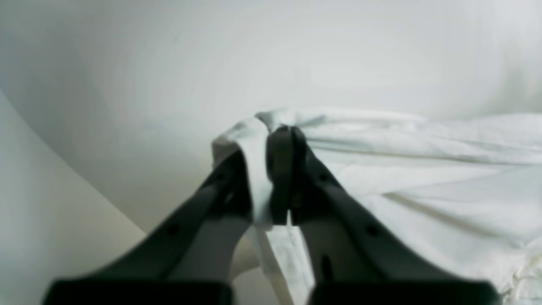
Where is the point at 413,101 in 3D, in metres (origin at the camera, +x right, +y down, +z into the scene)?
(0.337, -0.130, 0.562)

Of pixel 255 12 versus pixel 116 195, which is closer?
pixel 255 12

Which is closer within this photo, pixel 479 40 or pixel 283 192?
pixel 283 192

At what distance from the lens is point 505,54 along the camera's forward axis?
0.525 m

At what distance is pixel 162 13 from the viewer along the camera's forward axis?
42.5 centimetres

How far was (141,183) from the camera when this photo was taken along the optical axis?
0.605 meters

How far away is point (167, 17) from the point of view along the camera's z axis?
42.9 centimetres

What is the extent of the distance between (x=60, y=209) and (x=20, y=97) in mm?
250

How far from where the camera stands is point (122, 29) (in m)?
0.426

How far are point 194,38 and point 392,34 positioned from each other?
0.412 meters

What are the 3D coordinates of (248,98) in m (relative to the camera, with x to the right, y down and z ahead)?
(-0.062, -0.128, 0.519)

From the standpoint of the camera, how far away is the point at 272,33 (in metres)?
0.464

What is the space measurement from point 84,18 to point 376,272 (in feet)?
1.909

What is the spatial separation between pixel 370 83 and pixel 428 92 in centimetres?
15.3

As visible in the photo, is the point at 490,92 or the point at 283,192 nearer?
the point at 283,192

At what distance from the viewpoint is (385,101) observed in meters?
0.558

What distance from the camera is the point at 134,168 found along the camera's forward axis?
0.580 meters
